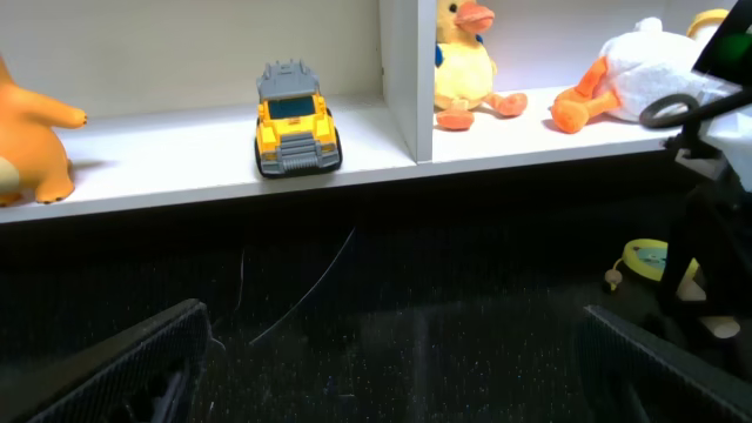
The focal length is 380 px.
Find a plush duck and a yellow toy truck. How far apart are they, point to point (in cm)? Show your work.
Plush duck: pixel (640, 71), depth ~ 30.6 cm
Yellow toy truck: pixel (299, 148), depth ~ 26.6 cm
Difference across the image ~ 27.8 cm
Depth difference = 30.6 - 26.6 = 4.0 cm
Distance = sqrt(difference across the image**2 + depth difference**2) = sqrt(27.8**2 + 4.0**2) = 28.1 cm
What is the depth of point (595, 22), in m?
0.41
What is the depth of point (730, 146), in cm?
21.7
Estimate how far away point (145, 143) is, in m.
0.37
